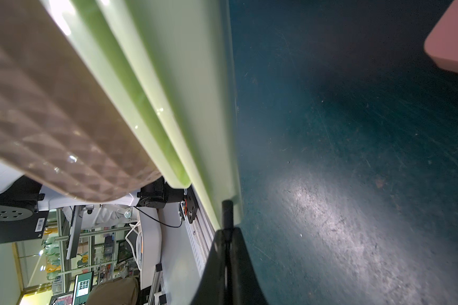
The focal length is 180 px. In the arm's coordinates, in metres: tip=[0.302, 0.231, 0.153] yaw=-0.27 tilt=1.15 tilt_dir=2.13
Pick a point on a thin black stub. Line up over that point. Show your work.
Thin black stub: at (227, 212)
Where the gripper would land: (356, 216)
Offset right in the picture ≈ 0.004 m
Offset up in the picture ≈ 0.015 m
Picture right, in the arm's axes = (cos(yaw), sin(yaw)) = (cos(-0.27), sin(-0.27)) = (0.964, -0.267)
Picture up, in the arm's axes = (-sin(yaw), cos(yaw)) = (0.267, 0.964)
Move = offset right × picture right + offset up × picture up = 0.004 × (0.964, -0.267) + 0.015 × (0.267, 0.964) = (0.008, 0.013) m
New position = tip + move = (0.302, 0.231) + (0.008, 0.013) = (0.310, 0.244) m
Distance to move = √(0.008² + 0.013²) = 0.015 m
Already lined up (within 0.02 m)? 0.015 < 0.02, so yes
